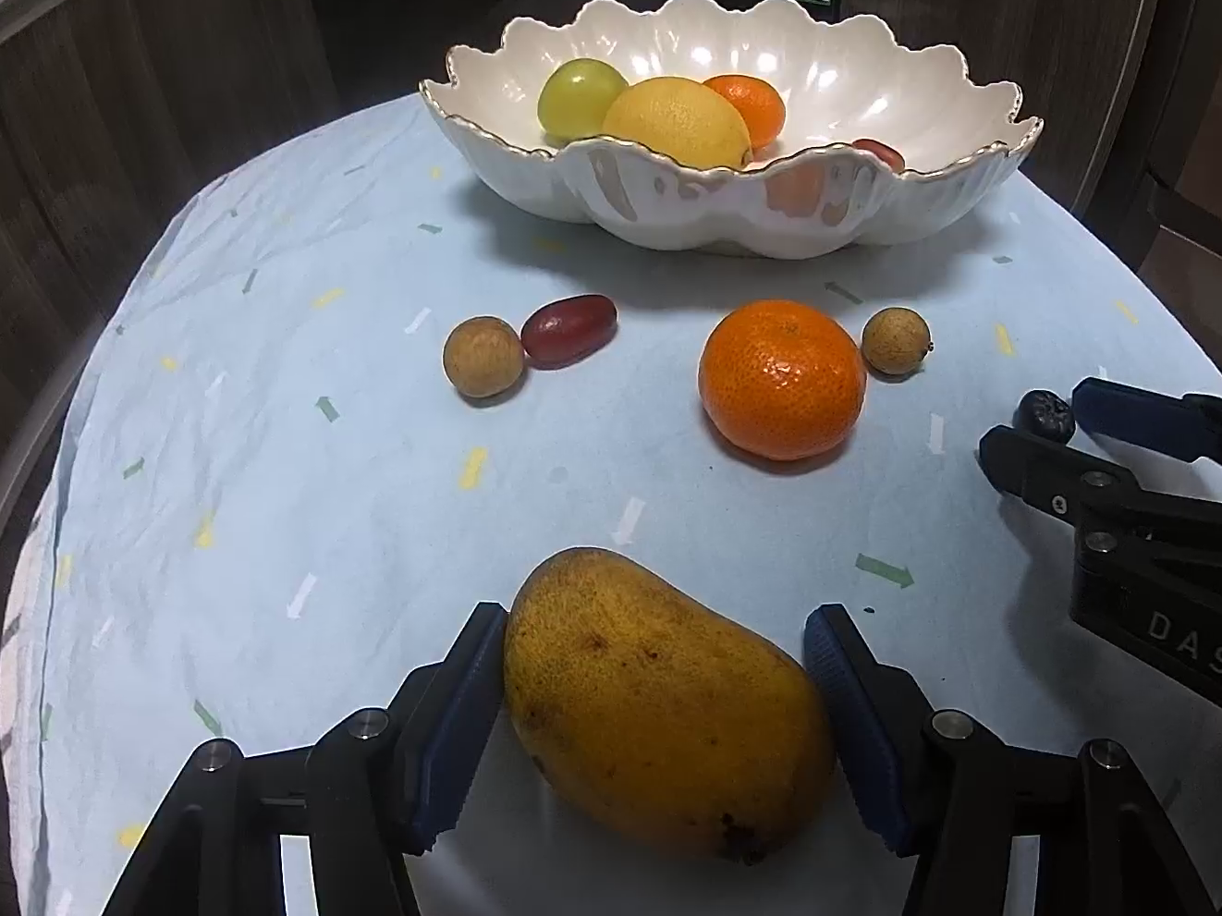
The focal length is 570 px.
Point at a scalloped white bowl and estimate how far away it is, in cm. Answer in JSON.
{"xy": [943, 201], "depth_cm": 15.7}
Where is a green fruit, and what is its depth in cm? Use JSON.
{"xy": [580, 98], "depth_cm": 23.0}
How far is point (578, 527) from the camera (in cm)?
14.7
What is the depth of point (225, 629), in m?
0.13
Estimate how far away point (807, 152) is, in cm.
12.9
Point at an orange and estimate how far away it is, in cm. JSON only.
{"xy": [781, 380], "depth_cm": 13.5}
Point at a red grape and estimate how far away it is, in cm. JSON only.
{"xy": [570, 330], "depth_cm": 17.4}
